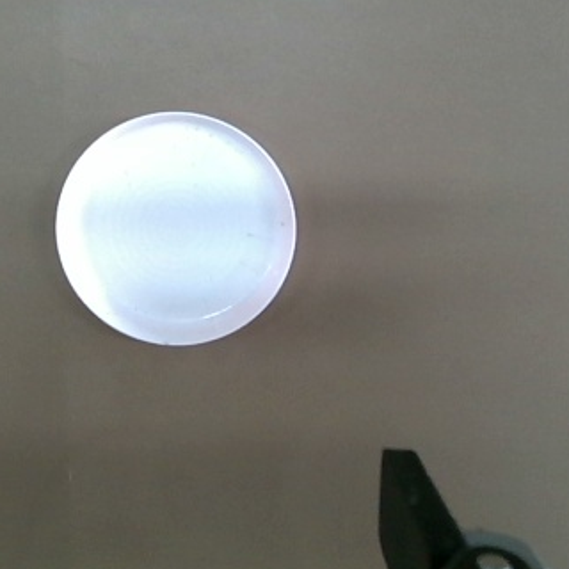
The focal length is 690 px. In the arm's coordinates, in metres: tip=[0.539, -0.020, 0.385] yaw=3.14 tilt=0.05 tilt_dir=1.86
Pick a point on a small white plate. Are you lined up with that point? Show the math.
Small white plate: at (176, 221)
Spot straight below the gripper: (204, 209)
Offset right in the image ≈ -0.022 m
Offset up in the image ≈ -0.009 m
Image right, in the arm's axes = (cos(yaw), sin(yaw)) = (cos(3.14), sin(3.14)) = (-1.000, 0.002)
Image up, in the arm's axes = (-sin(yaw), cos(yaw)) = (-0.002, -1.000)
Move = offset right × image right + offset up × image up = -0.022 × (-1.000, 0.002) + (-0.009) × (-0.002, -1.000) = (0.022, 0.009) m
Target = tip + move = (0.539, -0.020) + (0.022, 0.009) = (0.561, -0.011) m
Length of the move = √(0.022² + 0.009²) = 0.024 m
Lined up (within 0.02 m)? 0.024 ≥ 0.02, so no
